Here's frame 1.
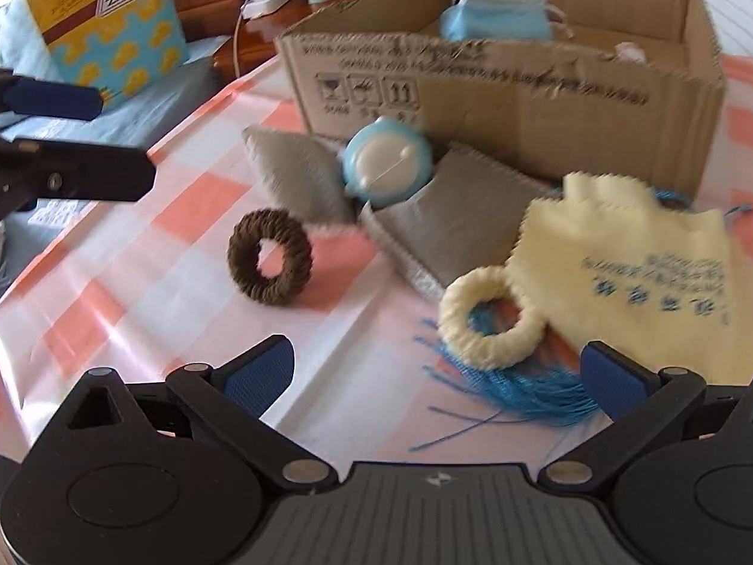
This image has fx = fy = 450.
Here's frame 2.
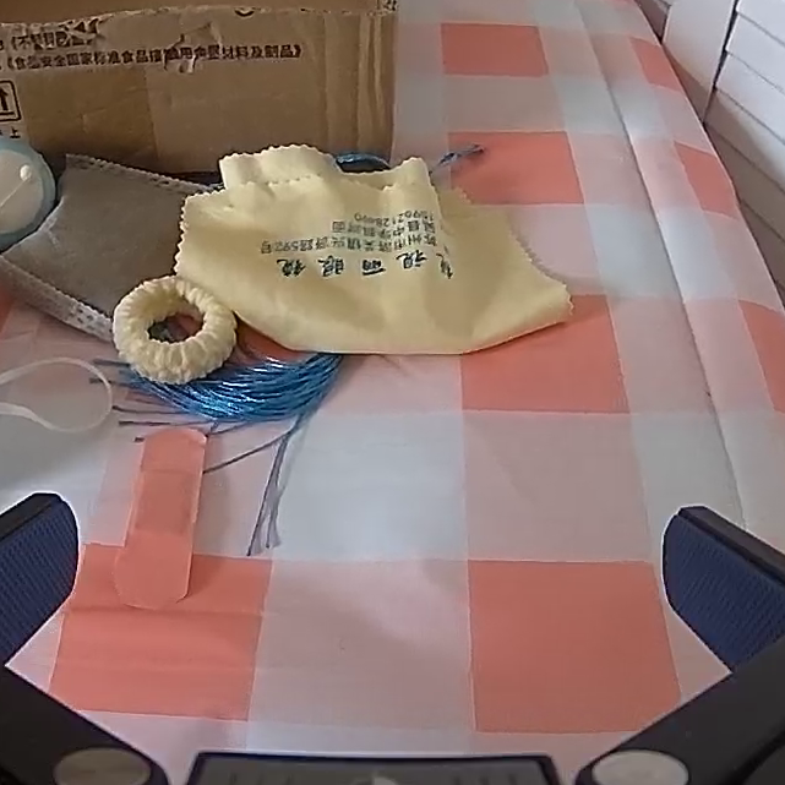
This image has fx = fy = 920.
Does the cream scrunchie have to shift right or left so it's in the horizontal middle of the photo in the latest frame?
right
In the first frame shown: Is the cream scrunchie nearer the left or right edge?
right
